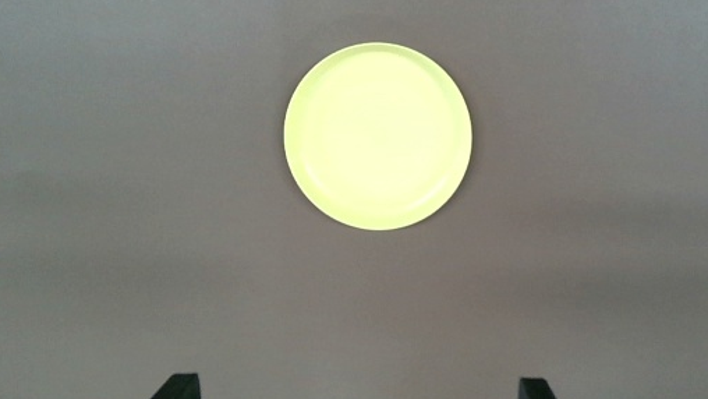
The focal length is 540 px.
width of the yellow plate in meters? Answer in a sentence.
Answer: I'd estimate 0.186 m.
What depth does the camera see the yellow plate at in meters? Tell me briefly.
Answer: Roughly 0.545 m from the viewpoint.
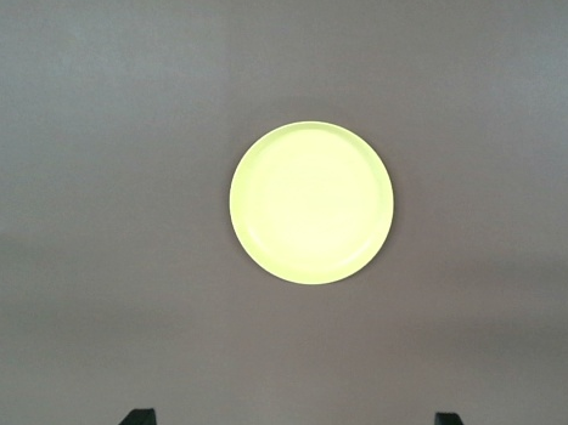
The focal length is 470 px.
What depth does the camera see the yellow plate at in meters? Tell me briefly.
Answer: Roughly 0.546 m from the viewpoint.
